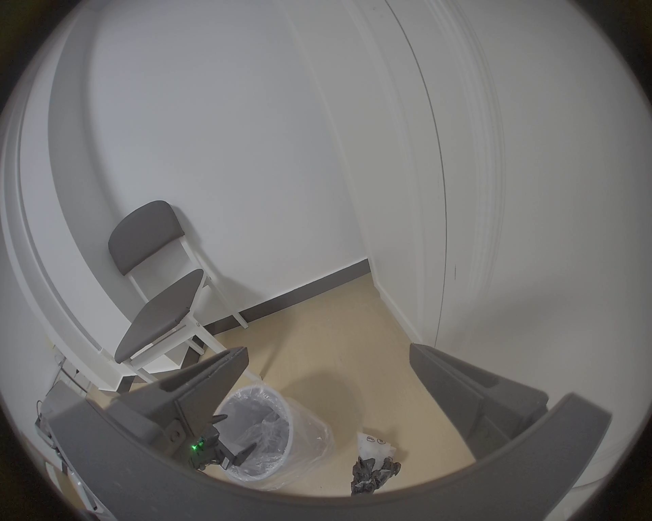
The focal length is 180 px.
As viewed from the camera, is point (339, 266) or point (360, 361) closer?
point (360, 361)

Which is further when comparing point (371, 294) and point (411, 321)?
point (371, 294)

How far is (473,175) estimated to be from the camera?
0.126m

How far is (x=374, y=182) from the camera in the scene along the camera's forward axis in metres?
0.345

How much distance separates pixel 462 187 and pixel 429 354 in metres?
0.173

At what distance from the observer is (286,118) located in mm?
564

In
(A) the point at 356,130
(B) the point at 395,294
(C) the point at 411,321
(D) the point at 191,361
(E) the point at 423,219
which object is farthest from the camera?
(D) the point at 191,361

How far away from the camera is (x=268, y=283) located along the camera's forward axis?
879mm

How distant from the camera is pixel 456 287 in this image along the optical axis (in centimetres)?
21.9

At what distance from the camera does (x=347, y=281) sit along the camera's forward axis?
3.204 ft

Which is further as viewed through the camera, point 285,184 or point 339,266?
point 339,266

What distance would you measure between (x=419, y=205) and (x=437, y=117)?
128 millimetres

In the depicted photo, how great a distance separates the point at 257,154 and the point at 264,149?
3.4 cm

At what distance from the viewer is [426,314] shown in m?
0.351

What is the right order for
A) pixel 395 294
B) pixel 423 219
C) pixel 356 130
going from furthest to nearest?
pixel 395 294 → pixel 356 130 → pixel 423 219

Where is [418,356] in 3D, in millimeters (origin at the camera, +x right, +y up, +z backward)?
(49, -49, -78)

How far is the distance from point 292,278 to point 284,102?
80.2cm

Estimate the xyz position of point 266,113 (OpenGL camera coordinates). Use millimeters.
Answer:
(-231, 578, -536)

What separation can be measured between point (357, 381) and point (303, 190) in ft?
2.511

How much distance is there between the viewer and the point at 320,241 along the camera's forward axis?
2.744 ft

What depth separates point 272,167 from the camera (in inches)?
25.26

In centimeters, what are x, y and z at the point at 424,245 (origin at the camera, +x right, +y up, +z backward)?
(16.4, 2.8, -26.6)

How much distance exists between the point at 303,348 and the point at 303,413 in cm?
39.7
